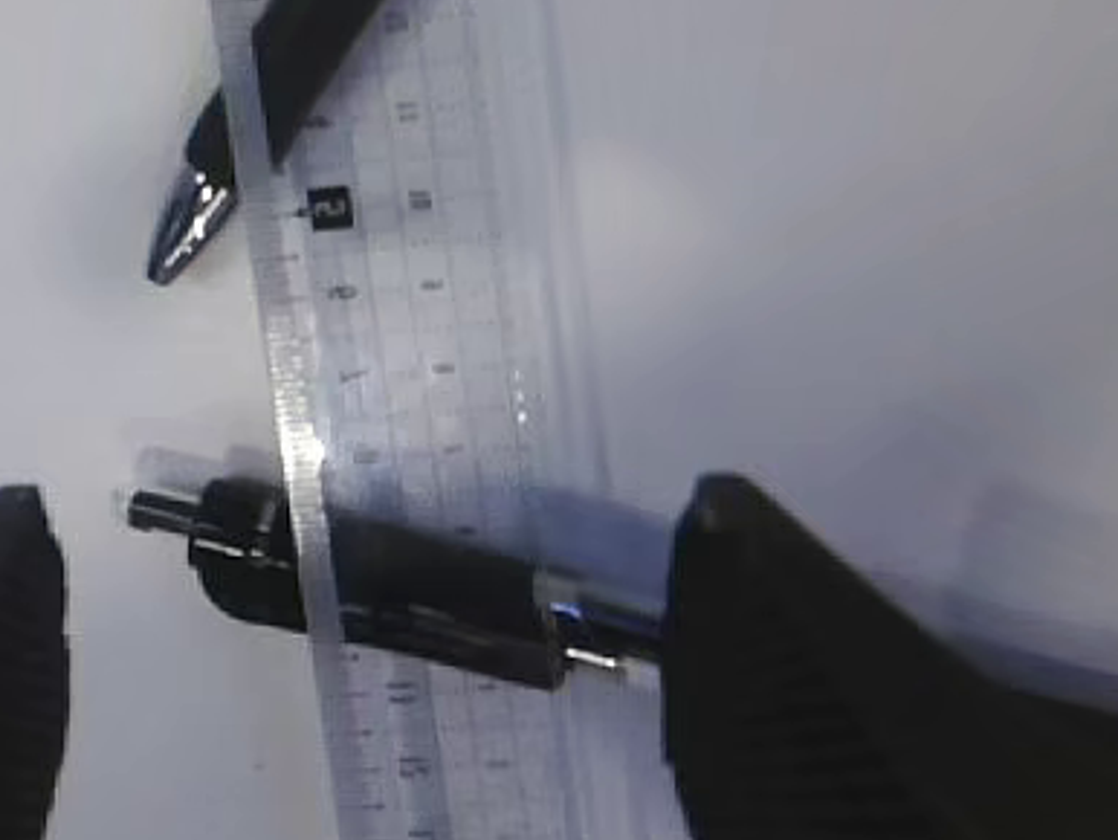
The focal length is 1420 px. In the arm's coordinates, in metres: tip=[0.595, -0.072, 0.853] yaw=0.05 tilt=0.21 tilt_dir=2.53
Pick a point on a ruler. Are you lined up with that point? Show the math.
Ruler: at (404, 279)
Spot straight below the gripper: (419, 305)
Error right in the image ≈ -0.002 m
Error up in the image ≈ 0.003 m
Image right, in the arm's axes = (cos(yaw), sin(yaw)) = (cos(0.05), sin(0.05)) = (0.999, 0.050)
Image up, in the arm's axes = (-sin(yaw), cos(yaw)) = (-0.050, 0.999)
Move = error right × image right + error up × image up = -0.002 × (0.999, 0.050) + 0.003 × (-0.050, 0.999) = (-0.002, 0.003) m
New position = tip + move = (0.595, -0.072) + (-0.002, 0.003) = (0.593, -0.069) m
Length of the move = √((-0.002)² + 0.003²) = 0.004 m
Lined up (within 0.02 m)? 0.004 < 0.02, so yes
